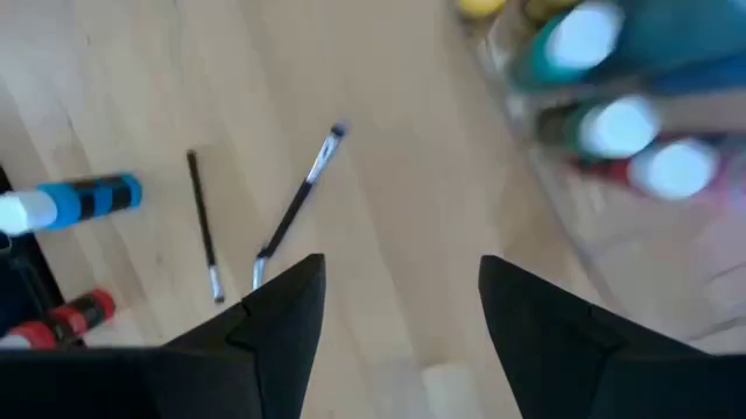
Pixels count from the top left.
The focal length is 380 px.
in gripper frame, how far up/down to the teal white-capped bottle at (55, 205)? down: 4 centimeters
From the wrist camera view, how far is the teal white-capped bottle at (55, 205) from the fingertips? 28 centimeters
